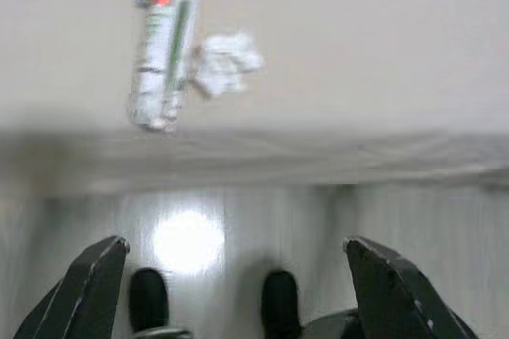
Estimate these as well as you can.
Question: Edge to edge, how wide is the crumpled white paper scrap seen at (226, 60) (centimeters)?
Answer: 5.2 cm wide.

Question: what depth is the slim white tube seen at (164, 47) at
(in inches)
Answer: Approximately 10.7 in.

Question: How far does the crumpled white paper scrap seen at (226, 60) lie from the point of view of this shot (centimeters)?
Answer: Close to 27.5 cm.

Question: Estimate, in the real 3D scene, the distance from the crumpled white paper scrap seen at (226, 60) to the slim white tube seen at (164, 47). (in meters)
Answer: Looks like 0.044 m.

